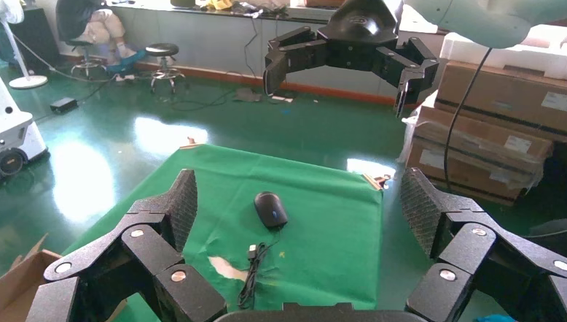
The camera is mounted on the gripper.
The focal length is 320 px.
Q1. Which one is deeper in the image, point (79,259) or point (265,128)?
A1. Point (265,128).

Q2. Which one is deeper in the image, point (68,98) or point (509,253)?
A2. Point (68,98).

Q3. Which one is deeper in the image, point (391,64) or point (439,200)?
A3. Point (391,64).

